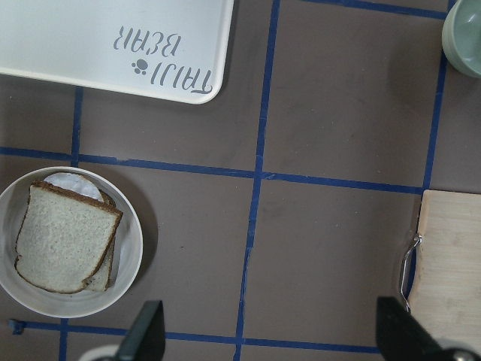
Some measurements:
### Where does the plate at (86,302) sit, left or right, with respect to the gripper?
Left

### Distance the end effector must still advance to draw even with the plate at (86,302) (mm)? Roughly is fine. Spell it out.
Two hundred ninety-six millimetres

